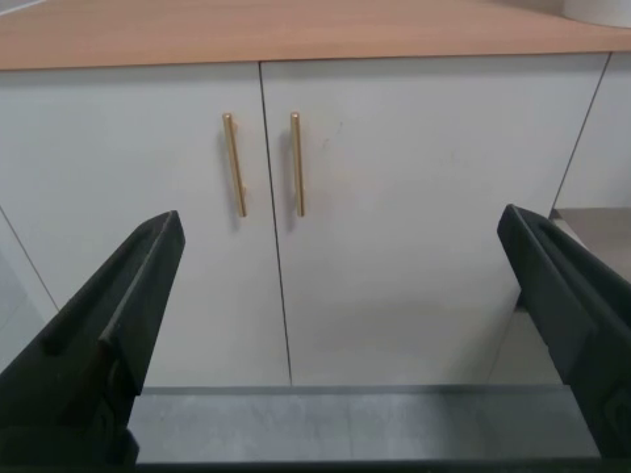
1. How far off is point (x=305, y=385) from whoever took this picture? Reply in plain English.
From the lens, point (x=305, y=385) is about 86.6 centimetres away.
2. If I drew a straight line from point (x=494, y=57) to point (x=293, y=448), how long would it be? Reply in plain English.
The vector from point (x=494, y=57) to point (x=293, y=448) has a length of 78.2 centimetres.
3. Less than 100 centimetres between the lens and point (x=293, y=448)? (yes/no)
yes
